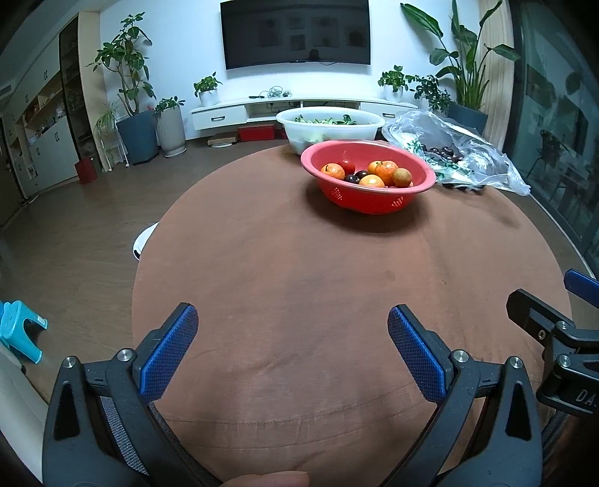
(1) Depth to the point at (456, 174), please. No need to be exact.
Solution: approx. 0.31 m
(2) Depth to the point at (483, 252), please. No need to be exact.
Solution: approx. 0.23 m
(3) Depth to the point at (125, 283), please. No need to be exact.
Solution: approx. 0.83 m
